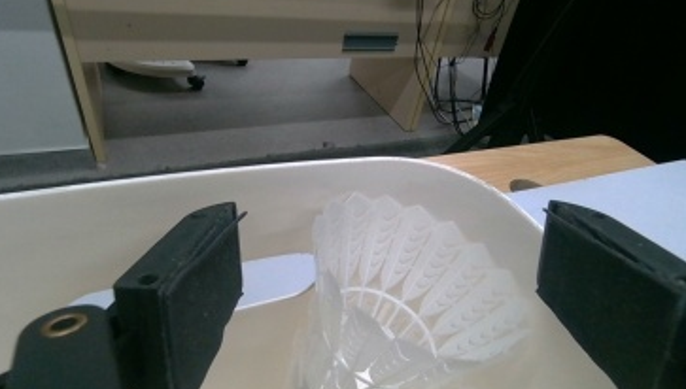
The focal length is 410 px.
Operator: Quick one: depth of the white plastic shuttlecock near (390, 250)? Use m.
Robot: 0.15
